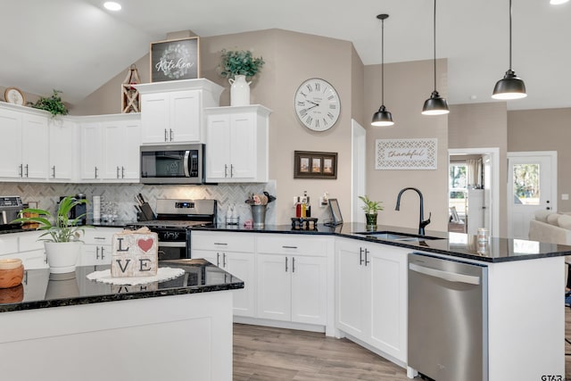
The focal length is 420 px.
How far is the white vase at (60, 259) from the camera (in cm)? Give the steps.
Edge pixels: (44, 244), (80, 244)
Actual size ≈ 16.7 cm
Size in the image = 80 - 44 = 36 px
Distance = focal length · actual size / size in the image = 420 · 16.7 / 36 = 194.8 cm
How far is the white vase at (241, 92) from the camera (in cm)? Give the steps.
Edge pixels: (239, 74), (239, 106)
Actual size ≈ 33.2 cm
Size in the image = 106 - 74 = 32 px
Distance = focal length · actual size / size in the image = 420 · 33.2 / 32 = 435.8 cm
